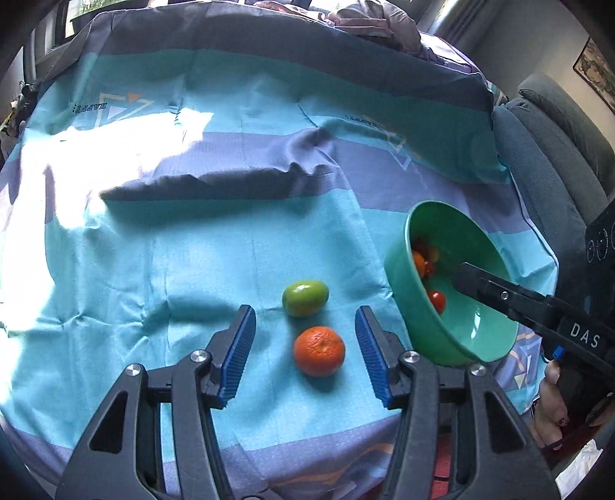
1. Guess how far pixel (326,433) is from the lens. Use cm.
14.0 cm.
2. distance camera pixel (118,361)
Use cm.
13.1 cm.
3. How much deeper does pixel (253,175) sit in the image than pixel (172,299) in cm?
7.3 cm.
